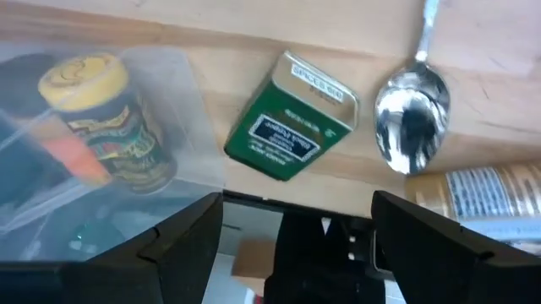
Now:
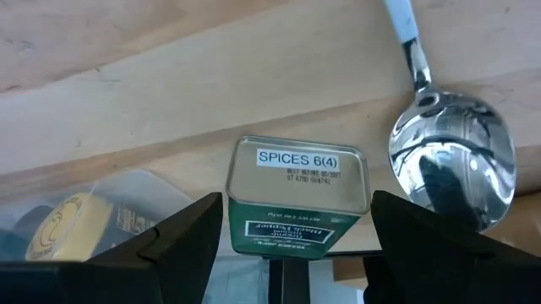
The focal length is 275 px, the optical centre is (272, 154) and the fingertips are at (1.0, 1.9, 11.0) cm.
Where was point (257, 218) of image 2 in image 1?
[273, 114]
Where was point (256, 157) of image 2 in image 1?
[291, 68]
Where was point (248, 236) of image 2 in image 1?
[250, 134]
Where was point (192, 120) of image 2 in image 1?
[256, 21]
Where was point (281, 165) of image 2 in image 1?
[306, 81]
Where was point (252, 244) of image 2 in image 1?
[246, 147]
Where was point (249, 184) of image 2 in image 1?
[284, 82]
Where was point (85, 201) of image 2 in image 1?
[114, 63]
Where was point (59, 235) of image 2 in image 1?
[87, 75]
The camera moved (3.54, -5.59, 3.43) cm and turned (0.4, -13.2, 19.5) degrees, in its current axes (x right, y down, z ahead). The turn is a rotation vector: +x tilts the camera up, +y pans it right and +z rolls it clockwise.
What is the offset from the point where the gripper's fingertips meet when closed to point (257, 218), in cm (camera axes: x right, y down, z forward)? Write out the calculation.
Same point in image 1: (273, 114)
Lens distortion: small
With the camera's turn undone = (273, 114) rotated by (-0.4, 13.2, -19.5) degrees = (323, 106)
Parallax in y = 106 - 218 = -112 px
Pixels from centre = 106 - 154 = -48 px
Depth = (focal length × move down - pixels from centre × move ahead) / parallax = (275 × (-5.59) - (-48) × 3.43) / (-112) = (-1537.25 - (-164.64)) / (-112) = -1372.61 / (-112) = 12.3 cm
Right of the camera = (x - centre x) × depth / focal length = (257 - 272) × 12.3 / 275 = -0.7 cm
Down from the camera = (y - centre y) × depth / focal length = (218 - 154) × 12.3 / 275 = 2.9 cm
From the fingertips = (right, down, depth) - fingertips = (-0.7, 2.9, 12.3) - (1.0, 1.9, 11.0) = (-1.7, 1.0, 1.3) cm
Would the fingertips close on that exact spot? maybe
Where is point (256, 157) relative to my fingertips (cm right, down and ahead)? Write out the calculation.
Same point in image 1: (291, 68)
Lens distortion: small
With the camera's turn undone = (291, 68) rotated by (-0.4, 13.2, -19.5) degrees = (324, 55)
Parallax in y = 55 - 157 = -102 px
Pixels from centre = 55 - 154 = -99 px
Depth = (focal length × move down - pixels from centre × move ahead) / parallax = (275 × (-5.59) - (-99) × 3.43) / (-102) = (-1537.25 - (-339.57)) / (-102) = -1197.68 / (-102) = 11.7 cm
Right of the camera = (x - centre x) × depth / focal length = (256 - 272) × 11.7 / 275 = -0.7 cm
Down from the camera = (y - centre y) × depth / focal length = (157 - 154) × 11.7 / 275 = 0.1 cm
From the fingertips = (right, down, depth) - fingertips = (-0.7, 0.1, 11.7) - (1.0, 1.9, 11.0) = (-1.7, -1.8, 0.7) cm
Would the fingertips close on that exact spot? maybe
